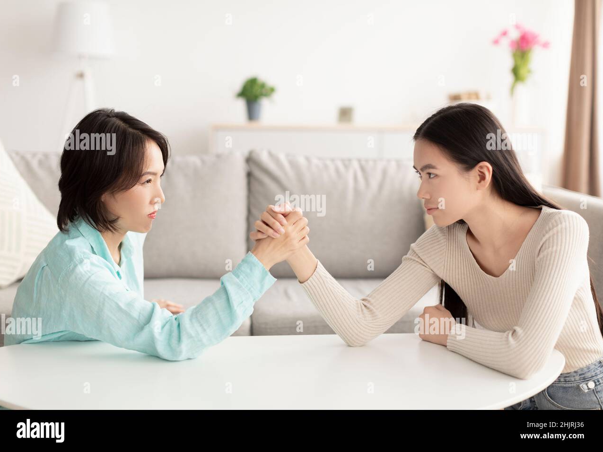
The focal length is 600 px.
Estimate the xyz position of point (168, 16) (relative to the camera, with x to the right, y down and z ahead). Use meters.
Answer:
(-1.01, -1.58, 4.51)

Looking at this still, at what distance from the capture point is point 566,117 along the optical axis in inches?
176

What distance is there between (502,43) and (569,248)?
13.1ft

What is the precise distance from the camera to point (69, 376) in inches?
39.7

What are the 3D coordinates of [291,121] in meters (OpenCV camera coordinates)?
(-0.08, -0.83, 4.70)

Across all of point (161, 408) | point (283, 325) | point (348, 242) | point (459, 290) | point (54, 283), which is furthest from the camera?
point (348, 242)

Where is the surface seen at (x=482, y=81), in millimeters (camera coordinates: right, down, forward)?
(1437, -1150, 4741)

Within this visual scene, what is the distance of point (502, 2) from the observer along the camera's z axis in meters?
4.68

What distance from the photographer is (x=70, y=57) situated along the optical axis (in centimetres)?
448

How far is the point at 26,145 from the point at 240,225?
283 centimetres

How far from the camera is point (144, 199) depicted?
1.23 metres

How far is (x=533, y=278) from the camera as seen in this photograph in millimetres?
1230

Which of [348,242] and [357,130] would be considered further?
[357,130]

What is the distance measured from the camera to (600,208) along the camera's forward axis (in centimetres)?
184

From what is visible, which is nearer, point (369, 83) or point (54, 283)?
point (54, 283)

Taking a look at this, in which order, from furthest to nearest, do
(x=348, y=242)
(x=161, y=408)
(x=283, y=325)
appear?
(x=348, y=242)
(x=283, y=325)
(x=161, y=408)

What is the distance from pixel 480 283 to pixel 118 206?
796 mm

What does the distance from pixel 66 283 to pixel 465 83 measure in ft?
13.9

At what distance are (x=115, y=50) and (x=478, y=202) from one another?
153 inches

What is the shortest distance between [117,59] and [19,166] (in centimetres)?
231

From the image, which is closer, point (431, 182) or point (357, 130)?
point (431, 182)

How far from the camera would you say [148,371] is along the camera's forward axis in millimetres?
1023

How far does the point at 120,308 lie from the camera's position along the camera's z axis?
1058 mm
